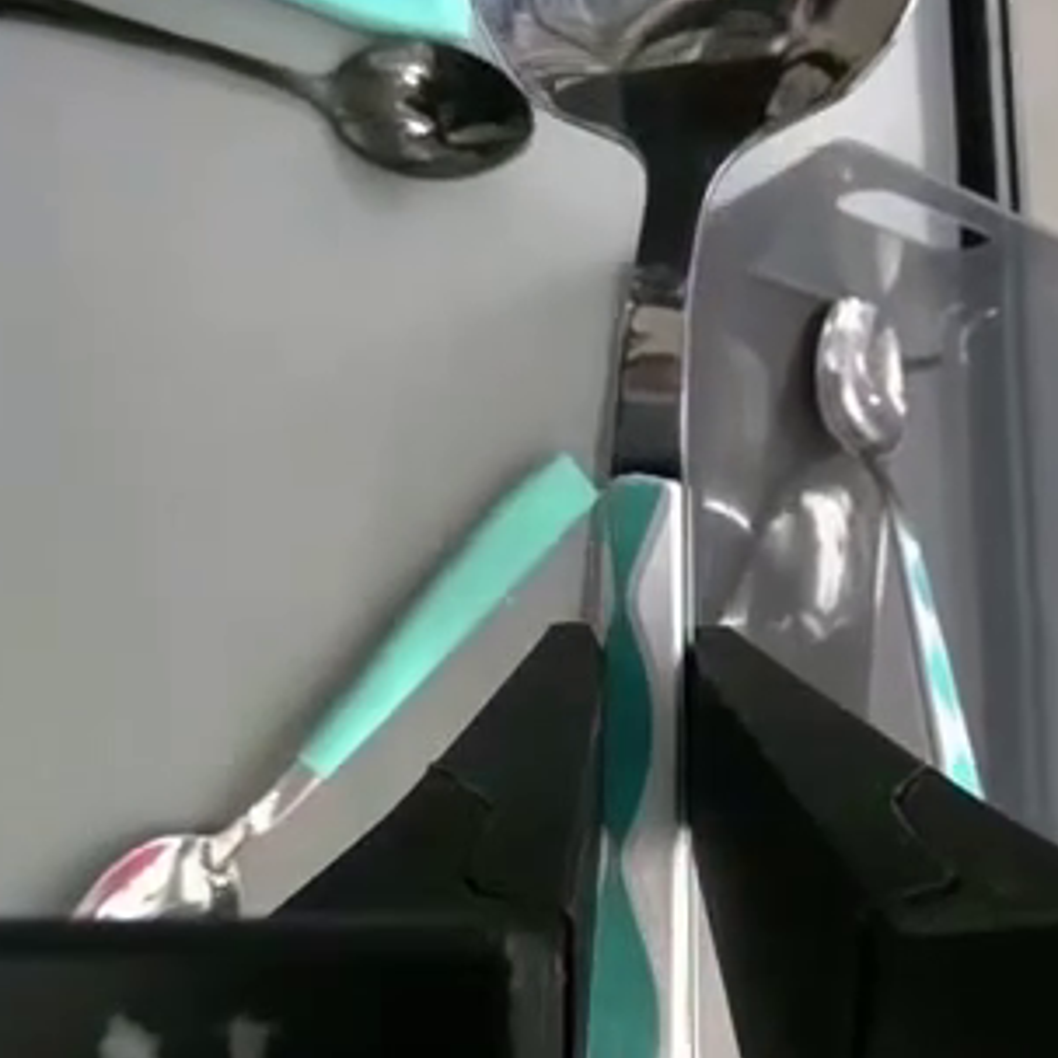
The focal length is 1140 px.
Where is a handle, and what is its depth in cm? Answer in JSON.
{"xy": [529, 522], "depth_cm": 31.6}
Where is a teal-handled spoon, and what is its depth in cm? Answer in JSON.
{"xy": [169, 881], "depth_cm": 26.1}
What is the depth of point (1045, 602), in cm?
36.2
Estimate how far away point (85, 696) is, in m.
0.263
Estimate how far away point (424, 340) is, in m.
0.314
